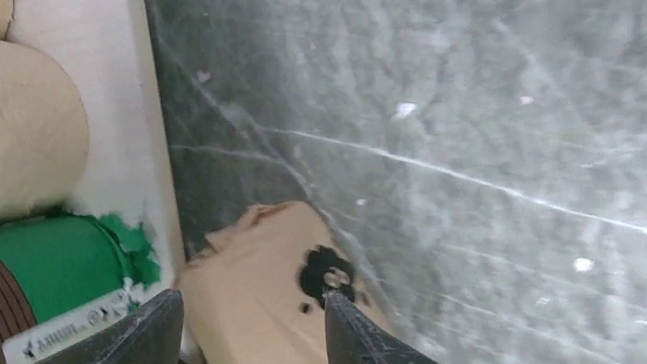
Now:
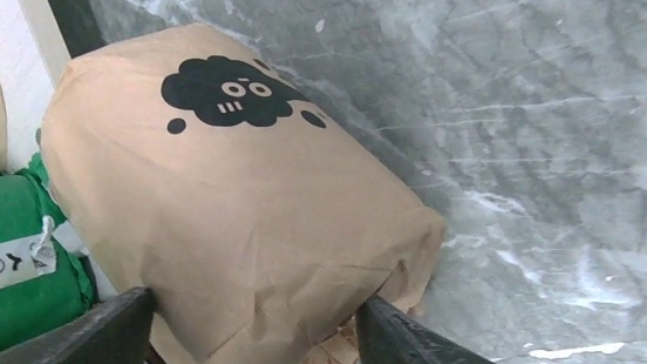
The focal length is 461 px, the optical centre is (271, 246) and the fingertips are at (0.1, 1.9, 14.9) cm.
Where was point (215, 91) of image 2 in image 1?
[321, 279]
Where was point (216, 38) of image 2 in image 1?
[311, 218]
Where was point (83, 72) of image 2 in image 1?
[244, 250]
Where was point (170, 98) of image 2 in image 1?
[303, 286]
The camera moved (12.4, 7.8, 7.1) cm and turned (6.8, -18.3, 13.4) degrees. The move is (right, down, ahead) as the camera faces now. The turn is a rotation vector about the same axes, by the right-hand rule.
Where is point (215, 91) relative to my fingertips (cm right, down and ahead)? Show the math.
Same point in image 1: (321, 279)
Lens distortion: small
Without the rotation = (321, 279) rotated by (-6.8, 18.3, -13.4) degrees = (496, 308)
Parallax in x = 496 − 215 = 281 px
Pixels from centre = 496 − 271 = 225 px
Depth = (focal length × move right − pixels from centre × move ahead) / parallax = (461 × 12.4 − 225 × 7.1) / 281 = (5716.4 − 1597.5) / 281 = 4118.9 / 281 = 14.7 cm
Right of the camera = (x − centre x) × depth / focal length = (215 − 271) × 14.7 / 461 = -1.8 cm
Down from the camera = (y − centre y) × depth / focal length = (91 − 246) × 14.7 / 461 = -4.9 cm
From the fingertips = (right, down, depth) − fingertips = (-1.8, -4.9, 14.7) − (0.1, 1.9, 14.9) = (-1.9, -6.8, -0.2) cm
Would closing now pinch that exact spot? no
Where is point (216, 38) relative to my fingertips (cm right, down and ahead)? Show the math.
Same point in image 1: (311, 218)
Lens distortion: small
Without the rotation = (311, 218) rotated by (-6.8, 18.3, -13.4) degrees = (466, 245)
Parallax in x = 466 − 216 = 250 px
Pixels from centre = 466 − 271 = 195 px
Depth = (focal length × move right − pixels from centre × move ahead) / parallax = (461 × 12.4 − 195 × 7.1) / 250 = (5716.4 − 1384.5) / 250 = 4331.9 / 250 = 17.3 cm
Right of the camera = (x − centre x) × depth / focal length = (216 − 271) × 17.3 / 461 = -2.1 cm
Down from the camera = (y − centre y) × depth / focal length = (38 − 246) × 17.3 / 461 = -7.8 cm
From the fingertips = (right, down, depth) − fingertips = (-2.1, -7.8, 17.3) − (0.1, 1.9, 14.9) = (-2.2, -9.7, 2.4) cm
Would closing now pinch that exact spot? no
